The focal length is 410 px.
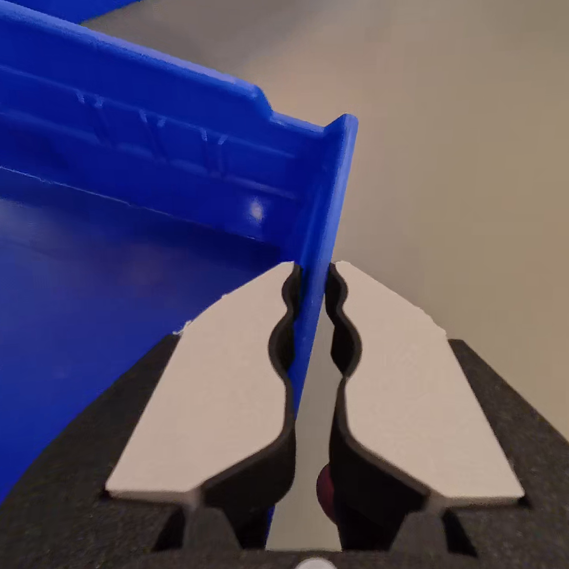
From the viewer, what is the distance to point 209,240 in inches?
8.78

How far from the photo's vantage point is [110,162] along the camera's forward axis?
196 millimetres

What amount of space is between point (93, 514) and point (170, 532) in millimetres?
11

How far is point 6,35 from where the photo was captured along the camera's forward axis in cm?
14.4

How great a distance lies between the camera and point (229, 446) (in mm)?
69

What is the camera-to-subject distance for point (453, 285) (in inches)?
9.47

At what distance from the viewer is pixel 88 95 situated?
160 millimetres

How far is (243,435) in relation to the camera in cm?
7.1

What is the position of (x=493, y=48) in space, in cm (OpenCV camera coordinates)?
(14.9, -16.5, 29.0)

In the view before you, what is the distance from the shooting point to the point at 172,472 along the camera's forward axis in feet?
0.215

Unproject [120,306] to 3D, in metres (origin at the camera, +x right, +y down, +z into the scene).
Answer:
(-0.080, 0.012, 0.211)

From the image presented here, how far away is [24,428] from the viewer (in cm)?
19.5

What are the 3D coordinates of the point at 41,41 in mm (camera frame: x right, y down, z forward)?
(-77, -77, 143)
